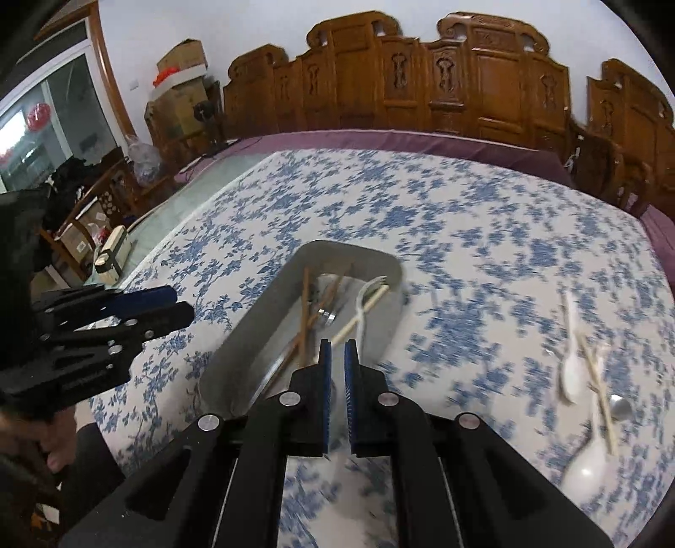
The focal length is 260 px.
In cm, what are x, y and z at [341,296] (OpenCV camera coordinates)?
(0.6, 1.3, 29.6)

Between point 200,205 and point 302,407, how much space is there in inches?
25.55

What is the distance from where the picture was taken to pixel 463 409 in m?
0.188

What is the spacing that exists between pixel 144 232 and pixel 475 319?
0.799 metres

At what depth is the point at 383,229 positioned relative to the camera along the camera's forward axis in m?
0.368

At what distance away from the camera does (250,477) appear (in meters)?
0.047

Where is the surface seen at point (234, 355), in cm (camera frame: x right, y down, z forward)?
(-9.8, 6.9, 23.3)

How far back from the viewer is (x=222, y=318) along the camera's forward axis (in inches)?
12.27

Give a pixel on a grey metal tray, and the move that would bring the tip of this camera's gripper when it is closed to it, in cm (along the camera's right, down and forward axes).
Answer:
(261,320), offset (-7.7, 0.0, 12.8)

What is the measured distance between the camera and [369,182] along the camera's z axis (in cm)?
47.7

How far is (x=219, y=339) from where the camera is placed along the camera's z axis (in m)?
0.290

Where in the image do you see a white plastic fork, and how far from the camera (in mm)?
[363, 295], 279 mm

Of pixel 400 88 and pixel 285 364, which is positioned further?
pixel 400 88

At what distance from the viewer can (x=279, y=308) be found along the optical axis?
278 millimetres

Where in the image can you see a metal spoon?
[620, 406]

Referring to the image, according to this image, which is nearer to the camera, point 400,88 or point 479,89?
point 479,89

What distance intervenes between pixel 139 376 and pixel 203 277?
0.614ft

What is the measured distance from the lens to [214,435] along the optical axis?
0.195ft

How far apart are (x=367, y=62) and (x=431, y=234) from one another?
116.1 centimetres

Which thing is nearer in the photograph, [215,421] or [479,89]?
[215,421]
